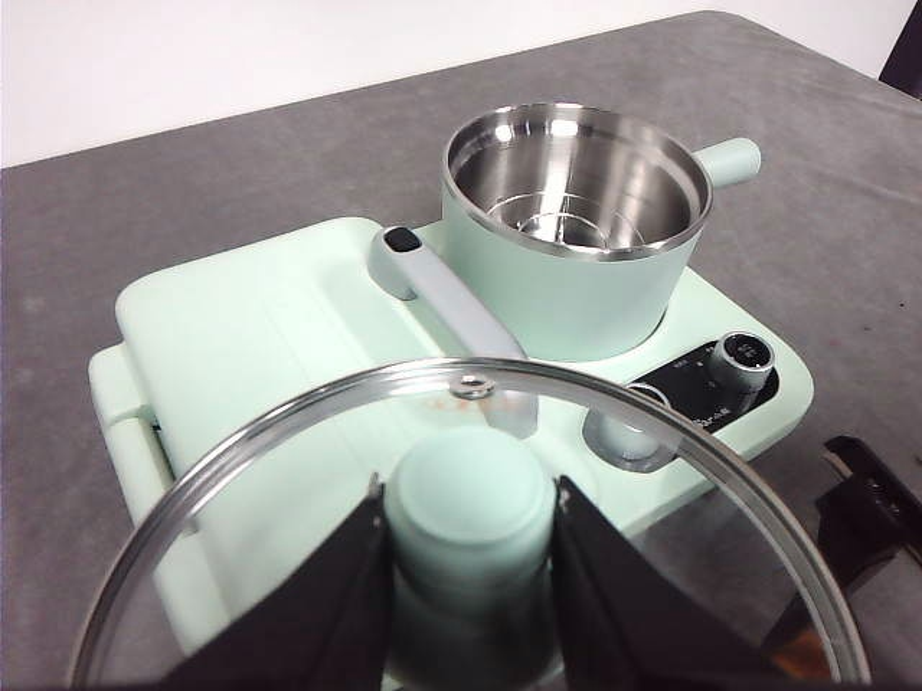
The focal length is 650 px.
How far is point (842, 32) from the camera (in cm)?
119.5
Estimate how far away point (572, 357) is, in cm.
38.9
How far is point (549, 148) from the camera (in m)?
0.439
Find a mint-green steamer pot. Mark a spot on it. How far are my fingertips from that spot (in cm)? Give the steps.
Where the fingertips would meet: pixel (477, 503), depth ~ 12.3 cm
Mint-green steamer pot: pixel (578, 208), depth ~ 45.3 cm
Ahead = object depth - fingertip depth = 45.3 - 12.3 = 33.0 cm
Right of the fingertips ~ 7.3 cm
Down from the fingertips ~ -12.5 cm
Total distance = sqrt(ahead**2 + right**2 + down**2) = sqrt(33.0**2 + 7.3**2 + (-12.5)**2) = 36.0 cm
